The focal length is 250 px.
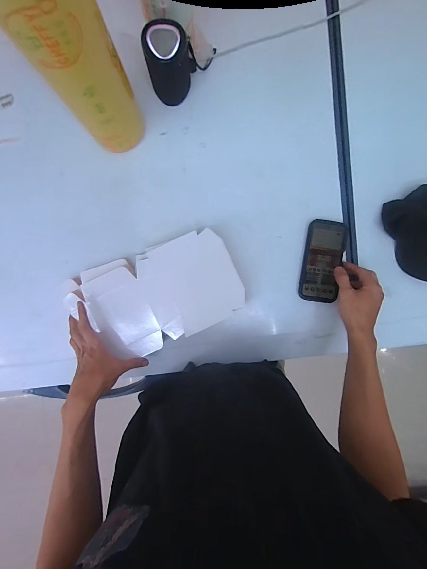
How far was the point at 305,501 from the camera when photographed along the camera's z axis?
383 mm

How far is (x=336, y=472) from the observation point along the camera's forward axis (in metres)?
0.381

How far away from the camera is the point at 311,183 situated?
1.761 feet

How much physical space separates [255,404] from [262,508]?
0.146 metres

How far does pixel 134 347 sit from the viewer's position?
49.5cm

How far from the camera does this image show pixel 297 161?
1.765 feet

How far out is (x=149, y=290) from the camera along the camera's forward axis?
1.626 feet

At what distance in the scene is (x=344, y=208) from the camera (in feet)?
1.756

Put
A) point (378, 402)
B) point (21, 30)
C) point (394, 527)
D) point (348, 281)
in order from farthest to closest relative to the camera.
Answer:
1. point (348, 281)
2. point (378, 402)
3. point (394, 527)
4. point (21, 30)

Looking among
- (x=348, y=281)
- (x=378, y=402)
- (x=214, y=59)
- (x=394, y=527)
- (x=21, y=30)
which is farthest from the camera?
(x=214, y=59)

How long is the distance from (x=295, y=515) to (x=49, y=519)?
34.8cm

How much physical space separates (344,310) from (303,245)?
15.5 centimetres

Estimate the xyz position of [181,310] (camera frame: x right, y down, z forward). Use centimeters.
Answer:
(-6.3, 5.1, 49.9)

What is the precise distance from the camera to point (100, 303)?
19.13 inches

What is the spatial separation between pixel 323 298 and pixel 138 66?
0.578m

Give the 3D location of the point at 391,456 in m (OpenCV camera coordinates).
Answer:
(0.262, 0.253, 0.374)

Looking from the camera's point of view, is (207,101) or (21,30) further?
(207,101)

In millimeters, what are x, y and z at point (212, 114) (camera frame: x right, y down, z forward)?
(-2, -354, 527)

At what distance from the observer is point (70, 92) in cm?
35.2

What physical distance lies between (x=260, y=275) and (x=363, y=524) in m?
0.408

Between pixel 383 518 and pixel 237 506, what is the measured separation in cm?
19.7

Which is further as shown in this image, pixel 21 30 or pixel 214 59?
pixel 214 59

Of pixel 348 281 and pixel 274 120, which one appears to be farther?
pixel 274 120
